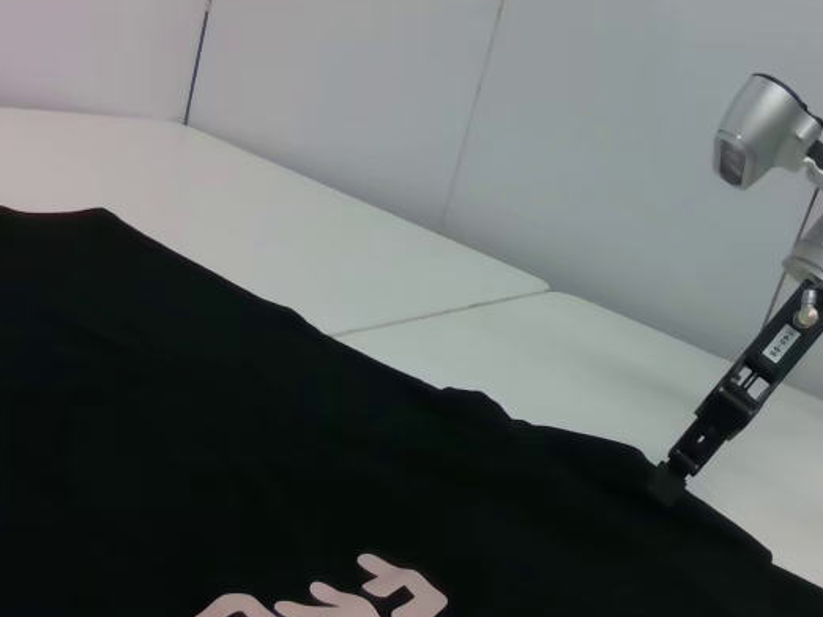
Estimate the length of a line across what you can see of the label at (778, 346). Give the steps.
True span ≈ 2.0 cm
Edge pixels: (768, 359), (794, 329)
Apparent span = √((794 − 768)² + (359 − 329)²) = 40 px
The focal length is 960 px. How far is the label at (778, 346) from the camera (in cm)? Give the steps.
Distance = focal length × true span ÷ apparent span = 960 × 2.0 ÷ 40 = 48.0 cm
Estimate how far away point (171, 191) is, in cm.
92.7
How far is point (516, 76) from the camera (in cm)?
102.3
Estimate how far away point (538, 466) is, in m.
0.55
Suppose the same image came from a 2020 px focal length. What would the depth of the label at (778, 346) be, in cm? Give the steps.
Distance = focal length × true span ÷ apparent span = 2020 × 2.0 ÷ 40 = 101.0 cm
